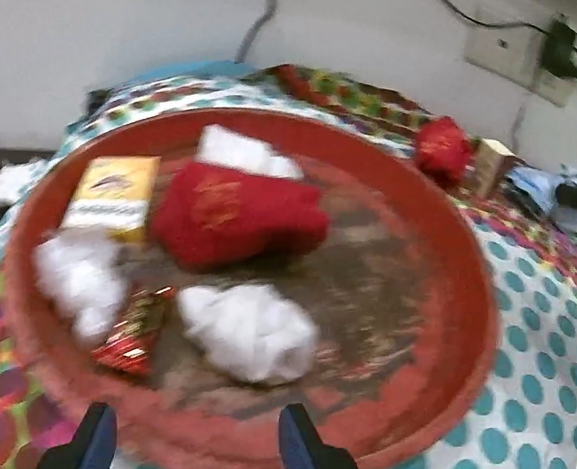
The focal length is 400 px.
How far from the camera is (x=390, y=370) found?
0.225 meters

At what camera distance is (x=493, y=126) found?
504mm

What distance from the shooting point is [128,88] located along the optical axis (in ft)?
1.434

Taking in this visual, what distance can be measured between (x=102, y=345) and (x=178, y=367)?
1.69 inches

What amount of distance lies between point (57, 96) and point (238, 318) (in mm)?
562

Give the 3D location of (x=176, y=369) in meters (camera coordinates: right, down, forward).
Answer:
(-0.059, 0.072, 0.197)

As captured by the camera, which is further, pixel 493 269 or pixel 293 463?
pixel 493 269

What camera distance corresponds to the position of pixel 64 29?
0.468m

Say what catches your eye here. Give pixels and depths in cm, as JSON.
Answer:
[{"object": "white cloth", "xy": [249, 334], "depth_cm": 18.6}, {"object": "red tray", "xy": [470, 350], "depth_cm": 21.9}]

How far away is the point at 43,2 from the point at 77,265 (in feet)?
1.651

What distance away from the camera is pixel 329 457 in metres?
0.080

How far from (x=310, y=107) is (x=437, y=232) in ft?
0.772

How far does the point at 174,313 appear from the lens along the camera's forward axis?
0.735 ft

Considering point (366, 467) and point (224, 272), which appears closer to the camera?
point (366, 467)

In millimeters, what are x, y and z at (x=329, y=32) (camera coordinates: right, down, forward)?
(65, -259, 464)

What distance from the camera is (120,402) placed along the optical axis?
0.175 metres

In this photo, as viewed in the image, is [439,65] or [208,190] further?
[439,65]

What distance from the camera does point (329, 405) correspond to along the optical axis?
0.655 ft
